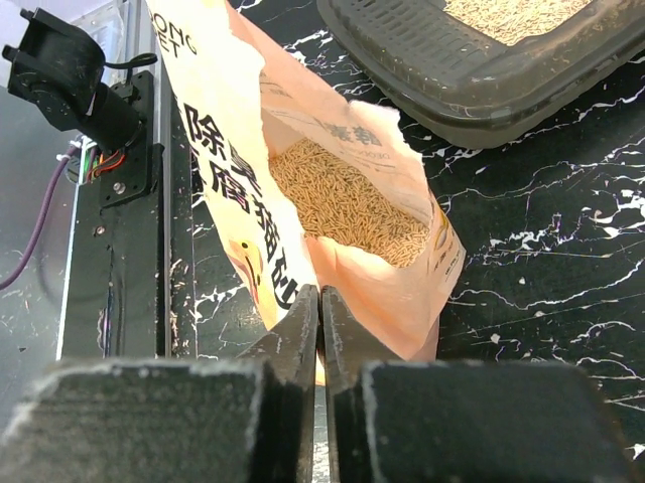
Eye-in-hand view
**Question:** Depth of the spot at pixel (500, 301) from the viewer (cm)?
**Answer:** about 29.9 centimeters

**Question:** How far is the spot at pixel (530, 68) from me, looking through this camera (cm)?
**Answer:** about 26.0 centimeters

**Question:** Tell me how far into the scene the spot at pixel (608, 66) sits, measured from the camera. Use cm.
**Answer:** about 28.5 centimeters

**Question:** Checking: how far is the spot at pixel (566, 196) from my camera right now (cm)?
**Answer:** about 31.1 centimeters

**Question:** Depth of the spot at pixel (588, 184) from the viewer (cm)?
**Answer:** about 30.8 centimeters

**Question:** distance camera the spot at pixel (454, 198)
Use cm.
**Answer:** about 34.0 centimeters

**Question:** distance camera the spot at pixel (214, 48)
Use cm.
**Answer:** about 14.2 centimeters

